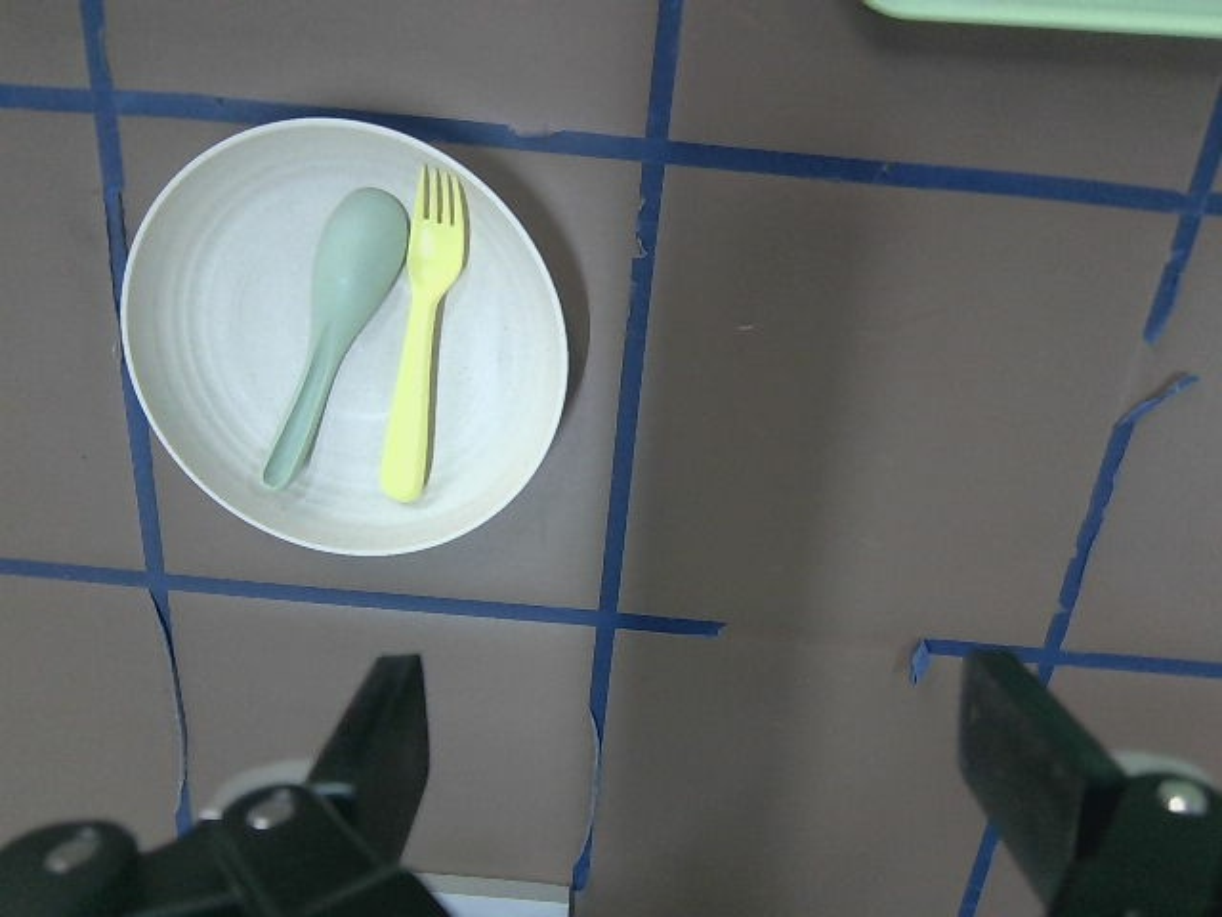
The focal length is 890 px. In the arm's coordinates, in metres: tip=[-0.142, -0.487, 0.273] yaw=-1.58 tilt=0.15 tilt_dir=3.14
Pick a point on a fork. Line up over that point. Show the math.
Fork: pixel (440, 211)
Where the gripper would land: (662, 332)
Gap right in the image ≈ -0.097 m
Gap up in the image ≈ 0.058 m
Image right, in the arm's axes = (cos(yaw), sin(yaw)) = (cos(-1.58), sin(-1.58)) = (-0.009, -1.000)
Image up, in the arm's axes = (-sin(yaw), cos(yaw)) = (1.000, -0.009)
Move = gap right × image right + gap up × image up = -0.097 × (-0.009, -1.000) + 0.058 × (1.000, -0.009) = (0.059, 0.096) m
Target = tip + move = (-0.142, -0.487) + (0.059, 0.096) = (-0.083, -0.391) m
Length of the move = √(0.059² + 0.096²) = 0.113 m
Already lined up (within 0.02 m)? 0.113 ≥ 0.02, so no
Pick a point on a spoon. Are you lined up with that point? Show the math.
Spoon: pixel (363, 247)
Where the gripper would land: (662, 332)
Gap right in the image ≈ -0.131 m
Gap up in the image ≈ 0.043 m
Image right, in the arm's axes = (cos(yaw), sin(yaw)) = (cos(-1.58), sin(-1.58)) = (-0.009, -1.000)
Image up, in the arm's axes = (-sin(yaw), cos(yaw)) = (1.000, -0.009)
Move = gap right × image right + gap up × image up = -0.131 × (-0.009, -1.000) + 0.043 × (1.000, -0.009) = (0.044, 0.131) m
Target = tip + move = (-0.142, -0.487) + (0.044, 0.131) = (-0.098, -0.356) m
Length of the move = √(0.044² + 0.131²) = 0.138 m
Lined up (within 0.02 m)? 0.138 ≥ 0.02, so no
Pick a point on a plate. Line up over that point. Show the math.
Plate: pixel (226, 239)
Where the gripper would land: (662, 332)
Gap right in the image ≈ -0.194 m
Gap up in the image ≈ 0.047 m
Image right, in the arm's axes = (cos(yaw), sin(yaw)) = (cos(-1.58), sin(-1.58)) = (-0.009, -1.000)
Image up, in the arm's axes = (-sin(yaw), cos(yaw)) = (1.000, -0.009)
Move = gap right × image right + gap up × image up = -0.194 × (-0.009, -1.000) + 0.047 × (1.000, -0.009) = (0.049, 0.194) m
Target = tip + move = (-0.142, -0.487) + (0.049, 0.194) = (-0.093, -0.293) m
Length of the move = √(0.049² + 0.194²) = 0.200 m
Already lined up (within 0.02 m)? 0.200 ≥ 0.02, so no
